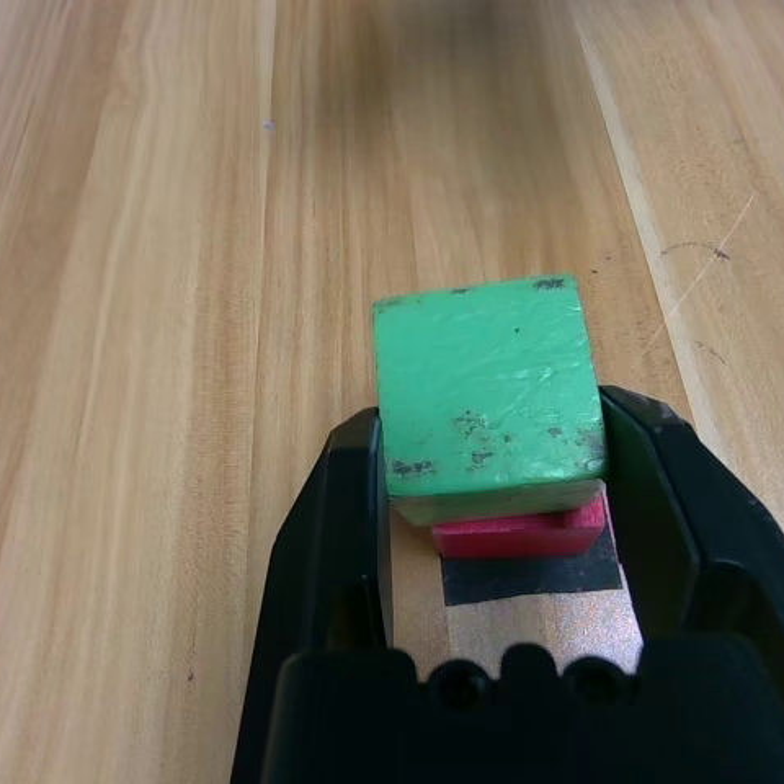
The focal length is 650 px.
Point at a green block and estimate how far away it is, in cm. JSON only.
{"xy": [489, 391], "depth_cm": 11.3}
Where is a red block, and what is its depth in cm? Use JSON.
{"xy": [572, 531], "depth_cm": 14.3}
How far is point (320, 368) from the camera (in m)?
0.217
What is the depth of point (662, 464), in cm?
9.5
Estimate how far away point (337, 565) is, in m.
0.085
